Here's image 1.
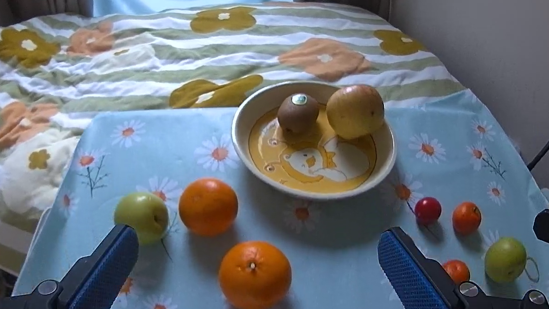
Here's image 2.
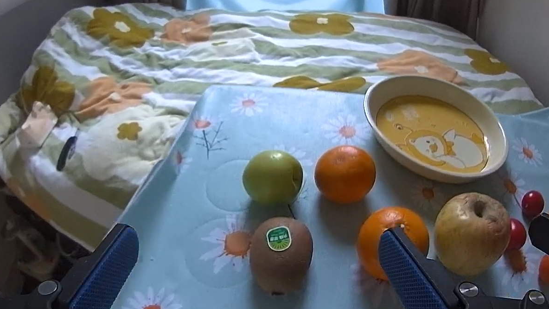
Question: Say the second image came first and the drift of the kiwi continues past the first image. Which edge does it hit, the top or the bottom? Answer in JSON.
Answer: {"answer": "the top"}

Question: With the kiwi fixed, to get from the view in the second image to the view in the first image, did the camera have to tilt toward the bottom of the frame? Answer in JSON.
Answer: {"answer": "yes"}

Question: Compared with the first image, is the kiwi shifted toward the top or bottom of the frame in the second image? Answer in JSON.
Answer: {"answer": "bottom"}

